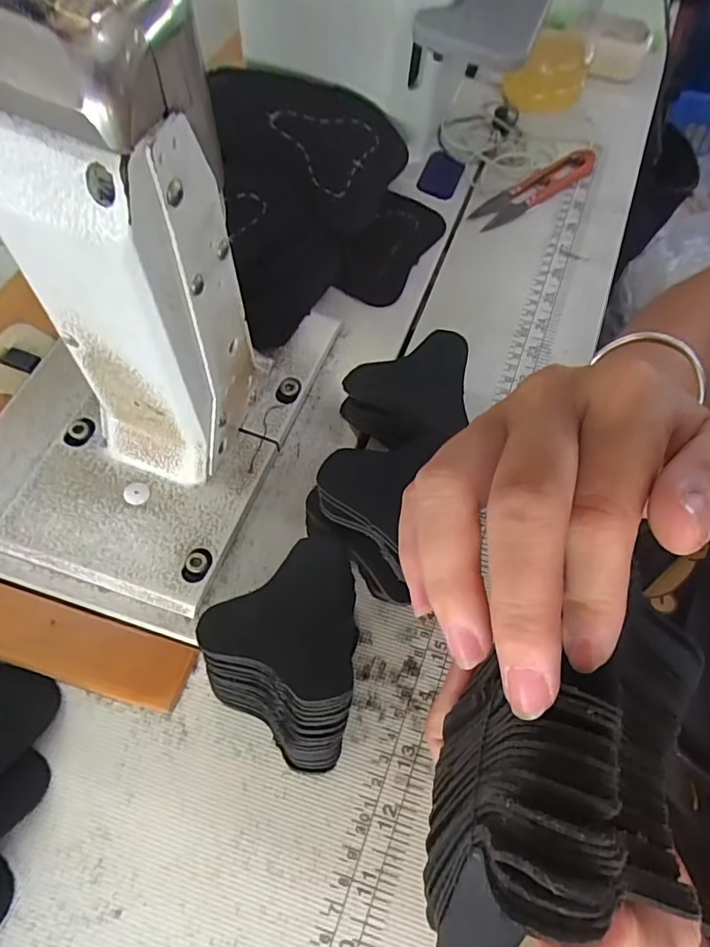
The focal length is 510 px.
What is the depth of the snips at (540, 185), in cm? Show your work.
Opposite edges: (471, 220), (593, 149)
Real span ≈ 10.8 cm
Span in pixels = √((593 − 471)² + (220 − 149)²) = 141 px
Distance = focal length × real span / span in pixels = 510 × 10.8 / 141 = 39.1 cm
